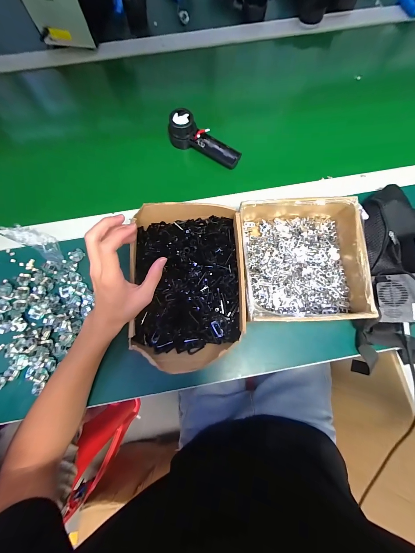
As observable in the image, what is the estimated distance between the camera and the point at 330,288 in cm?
39.9

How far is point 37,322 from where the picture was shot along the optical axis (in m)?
0.399

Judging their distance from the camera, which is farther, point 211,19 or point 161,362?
point 211,19

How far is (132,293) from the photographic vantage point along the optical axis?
0.955ft

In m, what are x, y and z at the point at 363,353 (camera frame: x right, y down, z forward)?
(0.272, 0.135, 0.395)

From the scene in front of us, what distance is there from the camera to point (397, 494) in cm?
42.3

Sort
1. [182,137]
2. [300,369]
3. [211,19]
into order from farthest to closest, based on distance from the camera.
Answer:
[211,19]
[300,369]
[182,137]

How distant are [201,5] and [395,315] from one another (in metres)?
0.855

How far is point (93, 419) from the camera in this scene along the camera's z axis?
2.750ft

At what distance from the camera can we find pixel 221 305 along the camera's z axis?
1.251ft

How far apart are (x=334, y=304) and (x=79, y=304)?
451mm

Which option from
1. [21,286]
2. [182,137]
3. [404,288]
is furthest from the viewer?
[182,137]

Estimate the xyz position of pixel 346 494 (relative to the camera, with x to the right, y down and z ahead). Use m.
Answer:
(0.267, 0.419, 0.432)

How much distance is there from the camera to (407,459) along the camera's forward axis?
42.7 centimetres

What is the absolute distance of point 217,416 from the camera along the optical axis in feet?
1.597

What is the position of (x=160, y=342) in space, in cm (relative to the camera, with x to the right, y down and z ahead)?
(-7.7, 10.7, 36.6)

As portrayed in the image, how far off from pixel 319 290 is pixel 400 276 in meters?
0.124

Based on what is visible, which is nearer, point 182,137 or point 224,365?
point 224,365

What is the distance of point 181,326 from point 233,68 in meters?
0.832

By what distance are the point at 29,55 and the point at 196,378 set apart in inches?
61.64

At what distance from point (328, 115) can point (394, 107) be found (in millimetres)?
165

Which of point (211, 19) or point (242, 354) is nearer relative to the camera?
point (242, 354)

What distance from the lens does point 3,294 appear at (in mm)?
402
